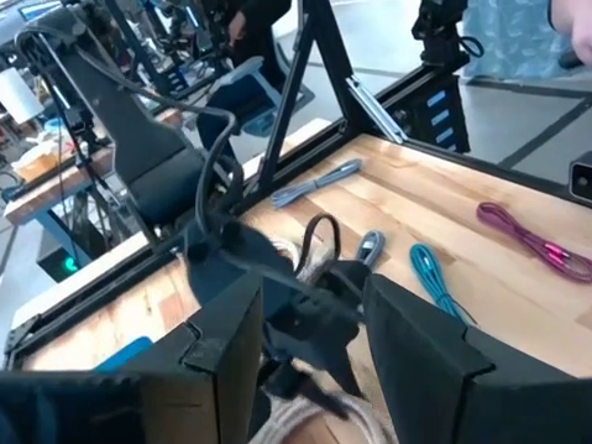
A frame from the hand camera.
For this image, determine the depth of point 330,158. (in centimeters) Roughly 79 centimeters.
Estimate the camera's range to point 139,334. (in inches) Roughly 23 inches.
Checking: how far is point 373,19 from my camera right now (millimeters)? Roughly 3894 millimeters.
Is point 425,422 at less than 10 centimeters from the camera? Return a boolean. True
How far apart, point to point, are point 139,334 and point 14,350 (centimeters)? Roughly 27 centimeters.
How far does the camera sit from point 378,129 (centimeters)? Roughly 77 centimeters.
